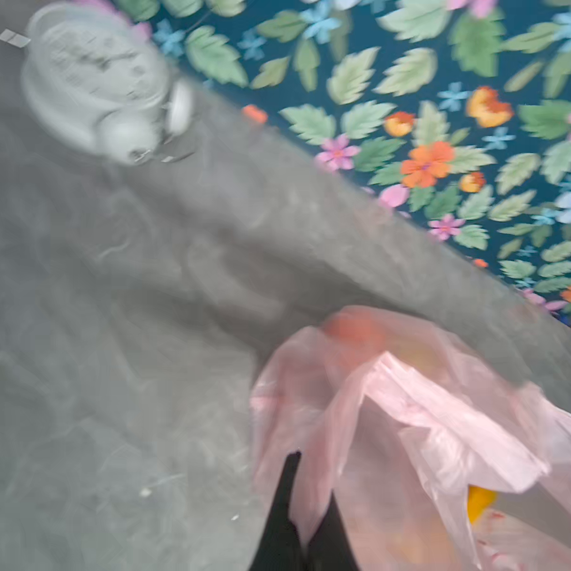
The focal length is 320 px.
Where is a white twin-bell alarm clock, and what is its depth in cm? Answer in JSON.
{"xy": [103, 96], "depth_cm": 26.3}
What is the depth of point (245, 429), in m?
0.275
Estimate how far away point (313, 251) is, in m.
0.395
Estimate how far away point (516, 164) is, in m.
0.473
